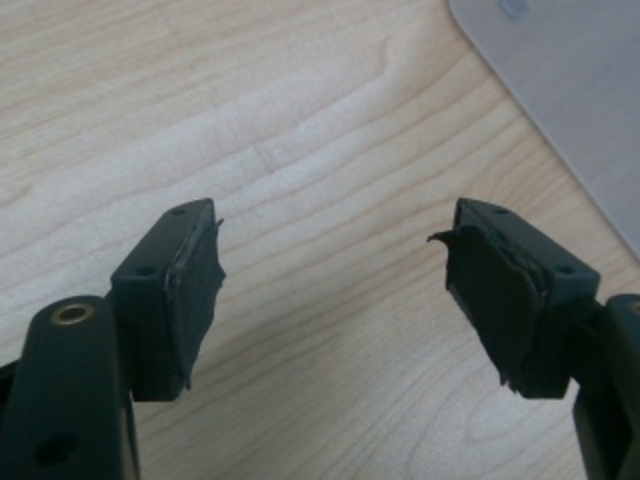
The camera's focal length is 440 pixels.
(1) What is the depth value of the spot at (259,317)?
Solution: roughly 5.0 inches
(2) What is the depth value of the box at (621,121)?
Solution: roughly 6.6 inches
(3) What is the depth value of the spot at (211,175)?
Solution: roughly 5.5 inches
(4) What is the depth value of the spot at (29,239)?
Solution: roughly 4.9 inches
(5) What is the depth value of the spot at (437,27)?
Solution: roughly 6.7 inches
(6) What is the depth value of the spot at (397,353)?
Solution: roughly 5.2 inches
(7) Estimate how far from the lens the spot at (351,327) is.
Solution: roughly 5.2 inches
